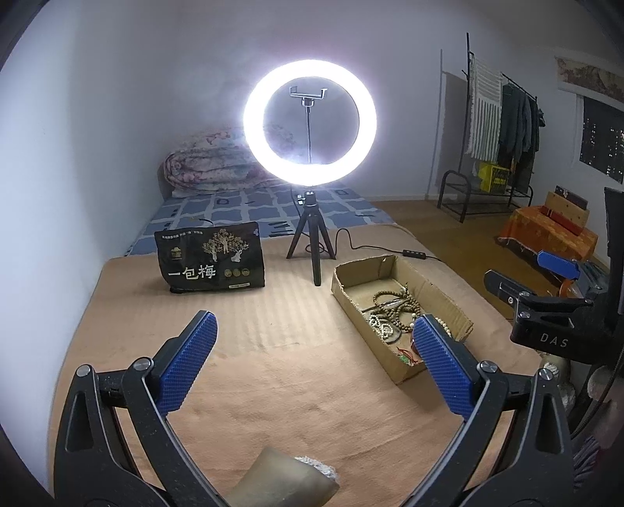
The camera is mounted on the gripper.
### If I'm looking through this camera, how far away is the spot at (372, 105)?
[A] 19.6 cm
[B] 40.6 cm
B

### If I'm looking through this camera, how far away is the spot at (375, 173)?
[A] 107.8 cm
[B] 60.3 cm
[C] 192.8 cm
C

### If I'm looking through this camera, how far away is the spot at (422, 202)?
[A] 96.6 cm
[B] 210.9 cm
B

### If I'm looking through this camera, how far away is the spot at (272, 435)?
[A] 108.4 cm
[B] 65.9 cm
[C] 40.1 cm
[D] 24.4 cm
D

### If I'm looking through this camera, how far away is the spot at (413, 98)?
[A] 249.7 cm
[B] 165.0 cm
B

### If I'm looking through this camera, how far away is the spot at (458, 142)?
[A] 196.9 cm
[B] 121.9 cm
A

